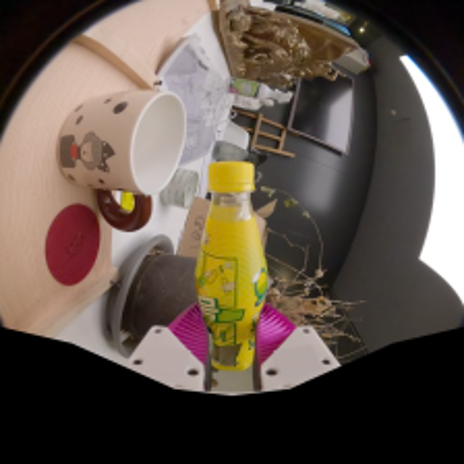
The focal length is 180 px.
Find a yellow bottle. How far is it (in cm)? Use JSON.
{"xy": [230, 272], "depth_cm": 10.5}
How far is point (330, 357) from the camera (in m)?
0.07
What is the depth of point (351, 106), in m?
1.71
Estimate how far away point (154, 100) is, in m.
0.08
